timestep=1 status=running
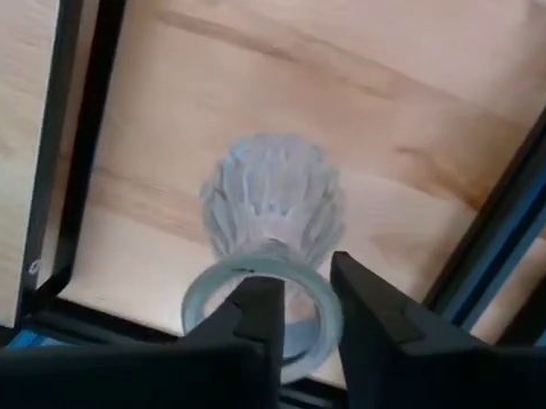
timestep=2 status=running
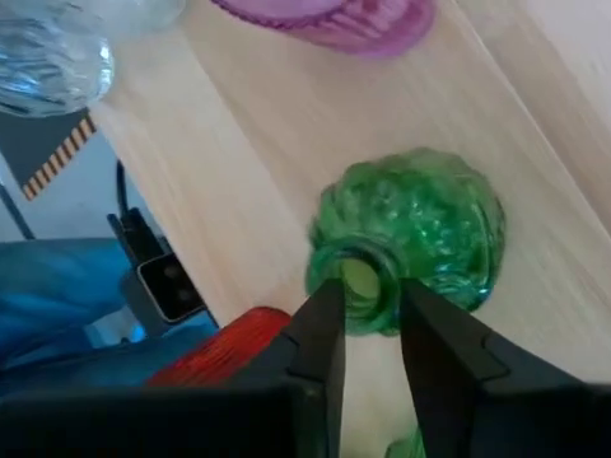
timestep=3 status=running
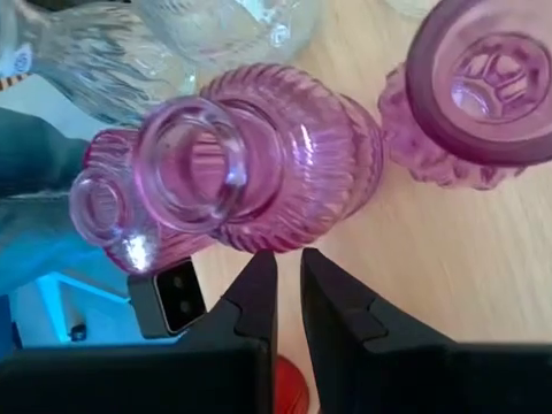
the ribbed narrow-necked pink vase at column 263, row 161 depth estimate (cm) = 10.1
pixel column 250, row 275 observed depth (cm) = 8.7
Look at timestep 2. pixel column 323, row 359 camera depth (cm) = 6.5
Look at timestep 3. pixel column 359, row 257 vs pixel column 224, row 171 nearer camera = pixel column 224, row 171
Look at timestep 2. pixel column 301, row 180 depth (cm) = 20.0
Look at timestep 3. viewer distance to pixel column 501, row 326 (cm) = 18.0
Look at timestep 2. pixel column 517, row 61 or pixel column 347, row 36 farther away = pixel column 517, row 61
